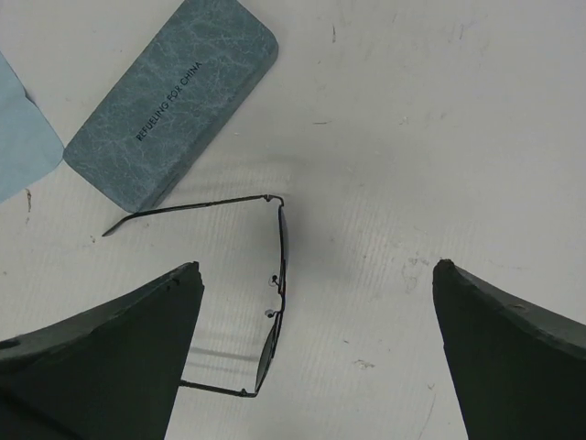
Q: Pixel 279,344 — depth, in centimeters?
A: ~32.0 centimeters.
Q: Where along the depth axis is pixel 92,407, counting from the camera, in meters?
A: ~0.080 meters.
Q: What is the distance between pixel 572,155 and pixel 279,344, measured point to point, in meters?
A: ~0.284 meters.
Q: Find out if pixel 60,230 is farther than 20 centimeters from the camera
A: Yes.
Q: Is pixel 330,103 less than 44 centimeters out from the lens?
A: Yes.
